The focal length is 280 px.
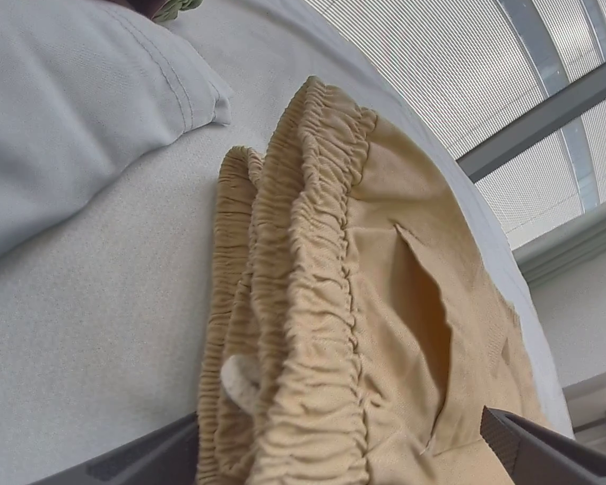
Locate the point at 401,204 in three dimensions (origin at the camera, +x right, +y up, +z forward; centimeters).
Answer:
(5.2, 2.1, 14.1)

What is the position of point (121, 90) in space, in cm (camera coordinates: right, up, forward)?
(-7.0, 5.8, 9.1)

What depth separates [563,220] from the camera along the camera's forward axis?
128.0 centimetres

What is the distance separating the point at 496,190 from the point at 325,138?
1.572 metres

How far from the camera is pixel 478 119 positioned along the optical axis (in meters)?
1.104

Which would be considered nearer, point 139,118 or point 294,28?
point 139,118

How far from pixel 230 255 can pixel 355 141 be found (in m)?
0.065

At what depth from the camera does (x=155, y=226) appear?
10.1 cm

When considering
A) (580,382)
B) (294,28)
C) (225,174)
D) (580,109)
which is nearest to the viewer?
(225,174)

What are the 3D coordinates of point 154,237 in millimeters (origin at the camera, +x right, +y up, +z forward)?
(-55, 3, 99)

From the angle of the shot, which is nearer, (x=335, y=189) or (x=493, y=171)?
(x=335, y=189)

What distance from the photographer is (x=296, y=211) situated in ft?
0.255

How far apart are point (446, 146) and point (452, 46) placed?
0.482 m

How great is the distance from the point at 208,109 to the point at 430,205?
0.139 m

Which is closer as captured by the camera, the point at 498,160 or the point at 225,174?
the point at 225,174

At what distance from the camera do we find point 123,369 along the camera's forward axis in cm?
6.9

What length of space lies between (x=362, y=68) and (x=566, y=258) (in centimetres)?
178.5

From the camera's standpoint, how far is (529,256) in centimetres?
138.2

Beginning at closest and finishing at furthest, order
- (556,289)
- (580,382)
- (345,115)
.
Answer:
(345,115) < (580,382) < (556,289)

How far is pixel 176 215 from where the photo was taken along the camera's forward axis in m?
0.109

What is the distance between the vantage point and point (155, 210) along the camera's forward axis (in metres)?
0.104

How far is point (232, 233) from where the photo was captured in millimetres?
110

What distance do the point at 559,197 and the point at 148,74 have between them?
191.9cm
